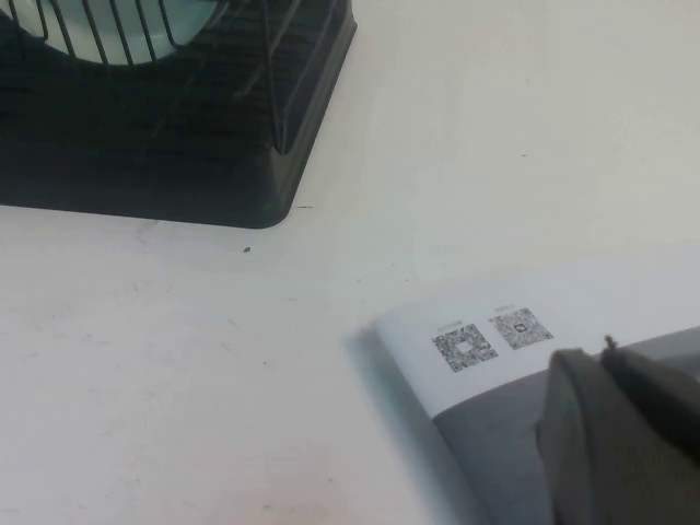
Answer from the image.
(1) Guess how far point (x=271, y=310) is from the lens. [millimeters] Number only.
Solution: 311
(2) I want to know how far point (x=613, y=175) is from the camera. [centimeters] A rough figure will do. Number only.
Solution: 39
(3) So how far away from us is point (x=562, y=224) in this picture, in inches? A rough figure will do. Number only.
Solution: 14
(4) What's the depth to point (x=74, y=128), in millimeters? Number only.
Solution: 369
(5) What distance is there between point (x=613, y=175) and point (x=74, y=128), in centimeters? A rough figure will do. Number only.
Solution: 31
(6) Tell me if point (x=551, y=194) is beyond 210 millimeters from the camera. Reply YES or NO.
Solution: YES.
